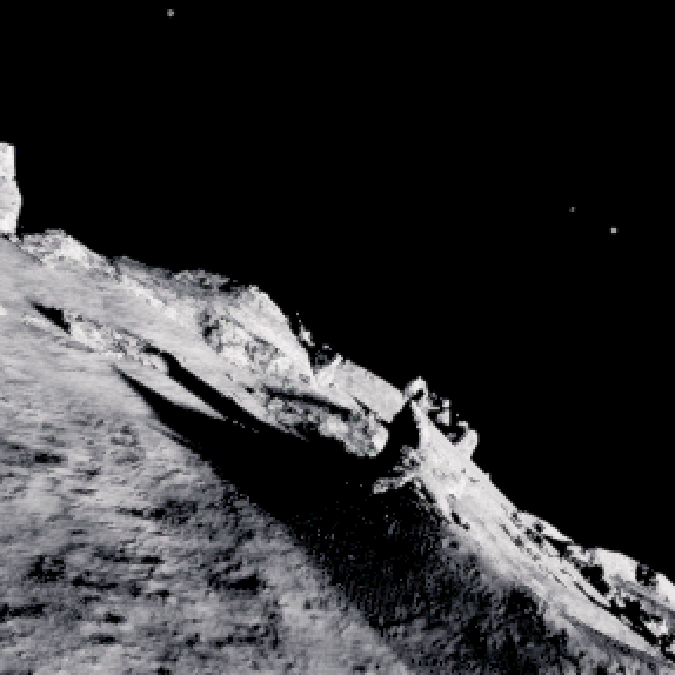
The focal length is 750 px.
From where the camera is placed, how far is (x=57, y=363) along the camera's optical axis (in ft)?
85.3

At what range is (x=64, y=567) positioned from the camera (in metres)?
12.7

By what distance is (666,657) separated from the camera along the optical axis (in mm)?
36002

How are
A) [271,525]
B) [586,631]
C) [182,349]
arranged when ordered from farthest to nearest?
1. [182,349]
2. [586,631]
3. [271,525]

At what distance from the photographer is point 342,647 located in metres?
15.7

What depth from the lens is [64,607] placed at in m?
11.1

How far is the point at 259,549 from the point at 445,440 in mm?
58078

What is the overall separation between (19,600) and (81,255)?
35175 mm

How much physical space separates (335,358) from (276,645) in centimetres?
3867

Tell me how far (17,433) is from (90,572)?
6.76 m

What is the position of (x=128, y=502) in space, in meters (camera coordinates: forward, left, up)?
(18.18, 5.29, -4.18)

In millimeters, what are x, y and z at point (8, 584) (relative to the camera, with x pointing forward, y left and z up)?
(10860, 5108, -3867)

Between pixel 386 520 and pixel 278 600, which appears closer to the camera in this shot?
pixel 278 600

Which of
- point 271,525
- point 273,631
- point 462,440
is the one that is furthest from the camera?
point 462,440

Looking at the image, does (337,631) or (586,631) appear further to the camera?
(586,631)

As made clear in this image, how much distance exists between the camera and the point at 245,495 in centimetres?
2315

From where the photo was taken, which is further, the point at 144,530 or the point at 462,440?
the point at 462,440

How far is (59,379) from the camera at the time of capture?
80.5 feet

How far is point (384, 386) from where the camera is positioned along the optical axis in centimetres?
7351

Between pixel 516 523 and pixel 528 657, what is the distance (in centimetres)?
4501

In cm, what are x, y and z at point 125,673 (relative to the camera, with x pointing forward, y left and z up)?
(1007, 297, -474)

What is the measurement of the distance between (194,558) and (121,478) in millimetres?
4048

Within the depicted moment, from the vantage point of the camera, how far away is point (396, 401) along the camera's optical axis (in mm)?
69822
